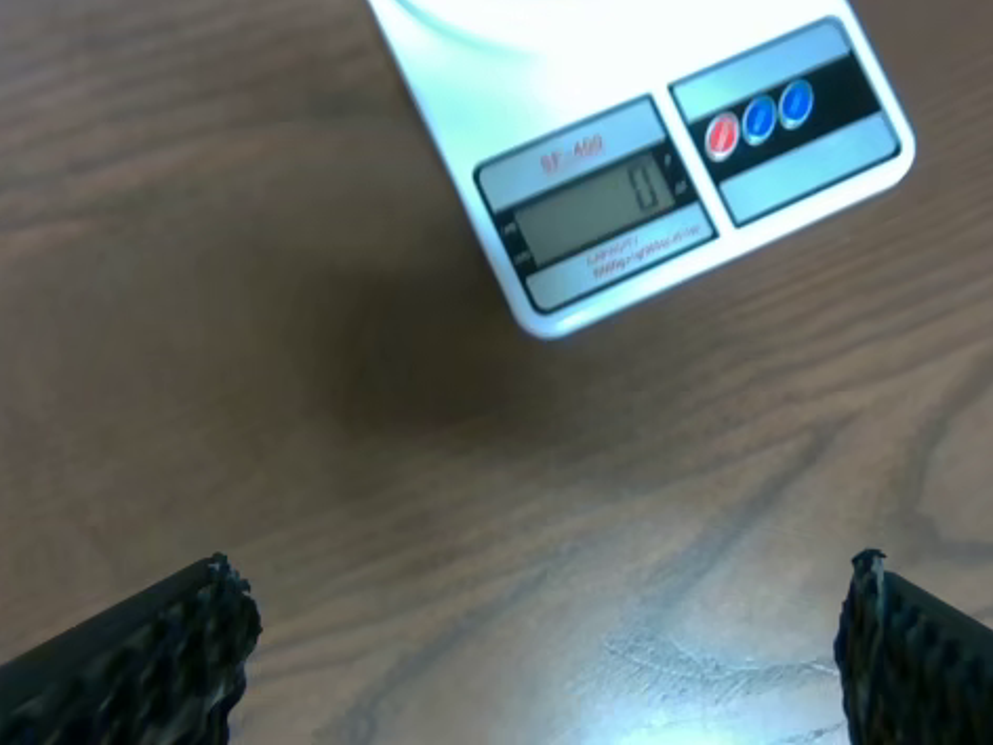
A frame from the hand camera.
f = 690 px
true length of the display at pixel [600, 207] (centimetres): 5.2
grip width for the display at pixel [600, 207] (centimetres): 2.1
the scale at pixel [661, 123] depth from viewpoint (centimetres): 23.2
